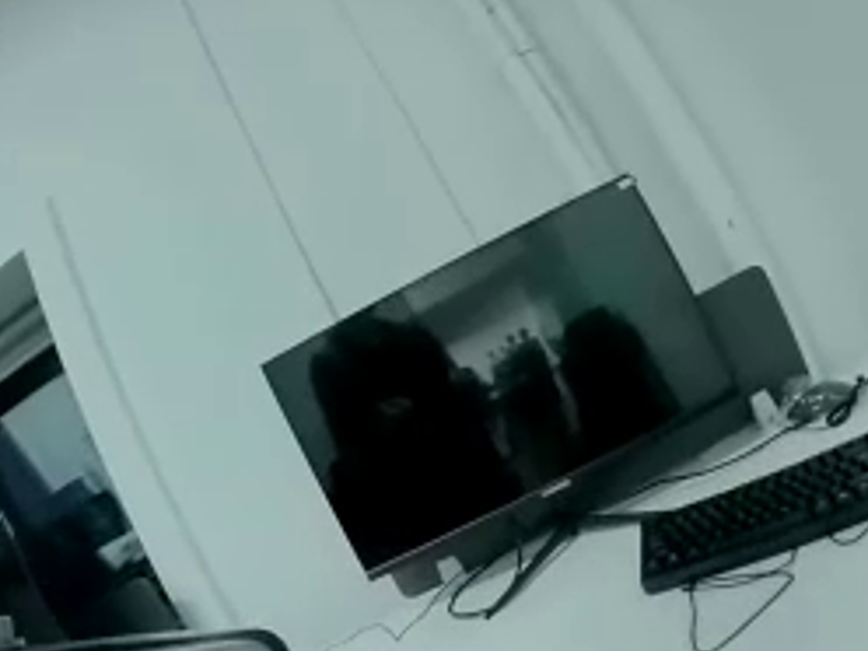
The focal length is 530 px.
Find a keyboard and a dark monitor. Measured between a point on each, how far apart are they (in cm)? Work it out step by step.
Keyboard: pixel (743, 540), depth ≈ 50.5 cm
Dark monitor: pixel (526, 379), depth ≈ 75.3 cm
Offset in the image plane ≈ 26.4 cm
Depth offset = 75.3 - 50.5 = 24.8 cm
Straight-line distance = sqrt(offset in the image plane^2 + depth offset^2) = sqrt(26.4^2 + 24.8^2) = 36.2 cm
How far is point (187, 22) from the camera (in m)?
1.004
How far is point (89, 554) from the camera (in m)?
1.304
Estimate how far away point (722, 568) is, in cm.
51.0
